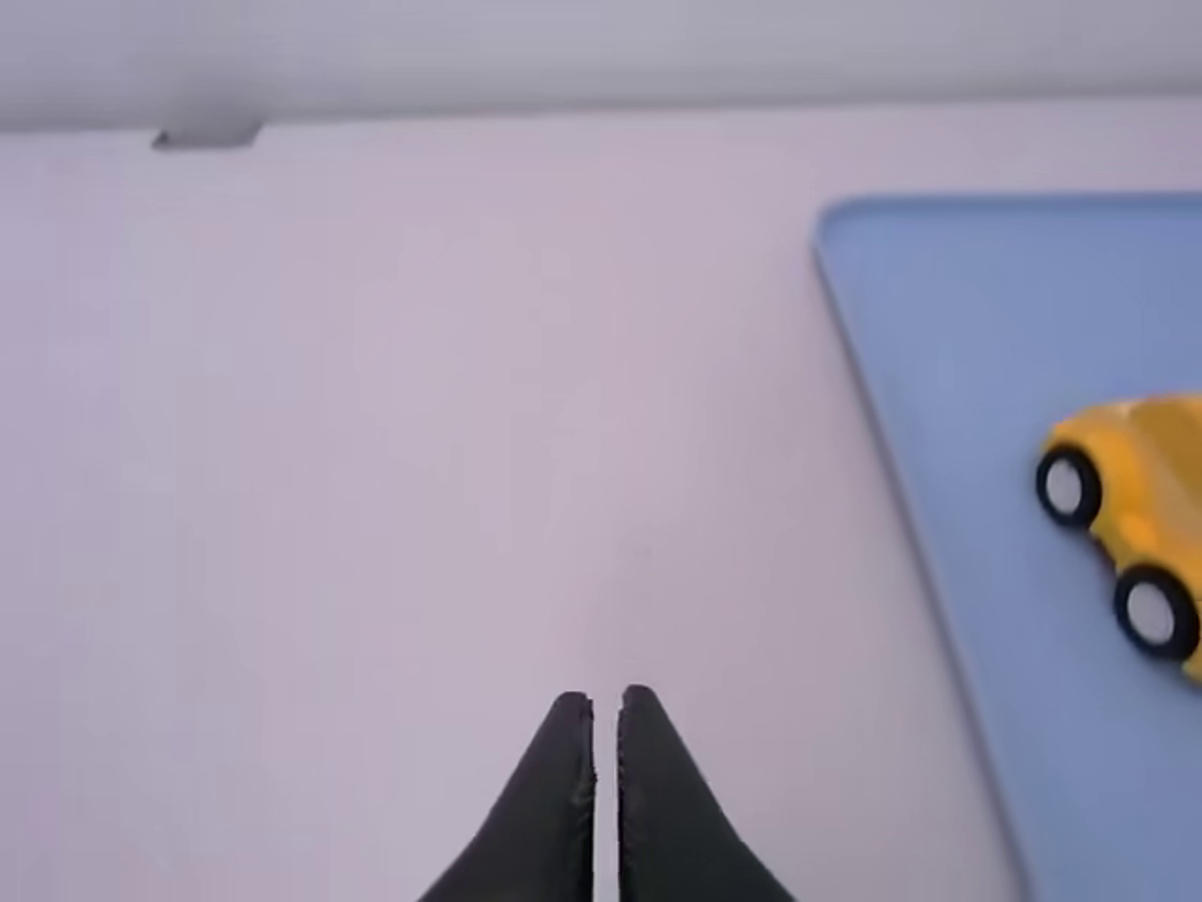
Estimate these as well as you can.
Please state how far the yellow car located at (1120,465) has to travel left/right, up/down and forward/back, in directions relative to the camera, to get to the black wheel located at (1065,474). (in centimetres) Positive means left and down and forward.
Answer:
(+0.5, +0.3, +1.9)
Is the gripper opening of 4 cm too narrow to fit around the black wheel?
Answer:
No.
